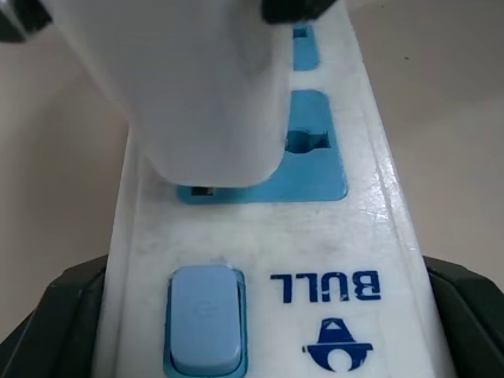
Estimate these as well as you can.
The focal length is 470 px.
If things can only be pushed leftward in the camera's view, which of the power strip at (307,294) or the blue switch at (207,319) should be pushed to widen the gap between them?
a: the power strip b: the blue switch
b

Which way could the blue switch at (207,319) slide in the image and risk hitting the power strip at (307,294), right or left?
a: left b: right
b

